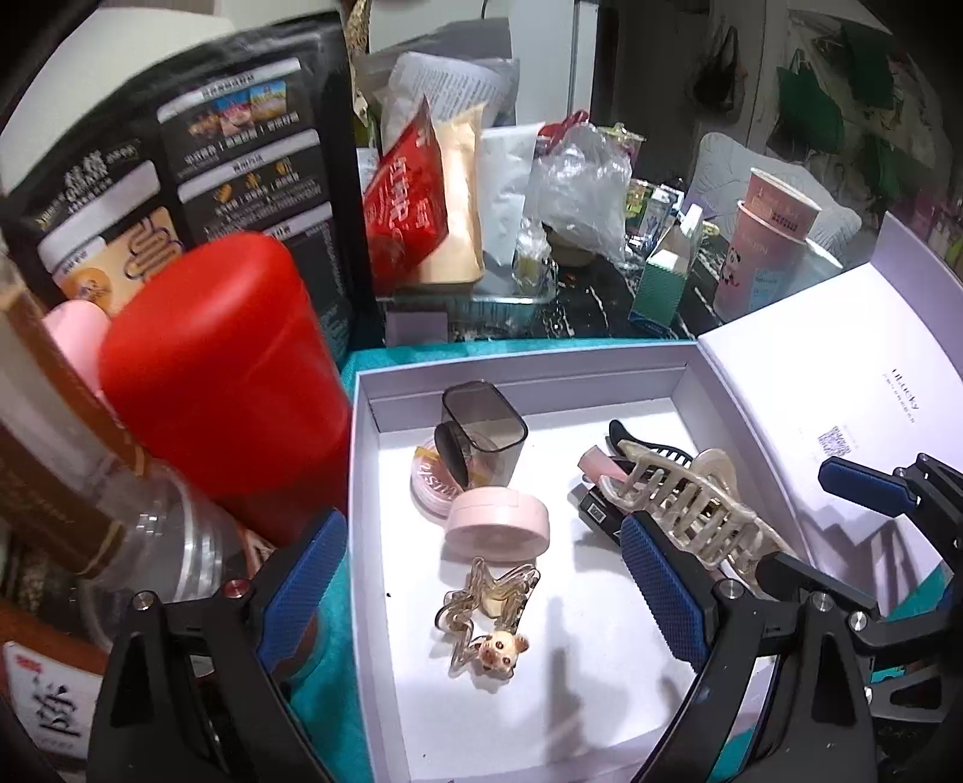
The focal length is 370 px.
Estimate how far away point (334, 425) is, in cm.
16.3
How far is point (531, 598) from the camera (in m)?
0.175
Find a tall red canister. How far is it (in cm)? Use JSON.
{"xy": [218, 371], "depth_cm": 9.7}
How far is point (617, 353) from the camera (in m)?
0.216
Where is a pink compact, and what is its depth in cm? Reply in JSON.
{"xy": [493, 523], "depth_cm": 15.5}
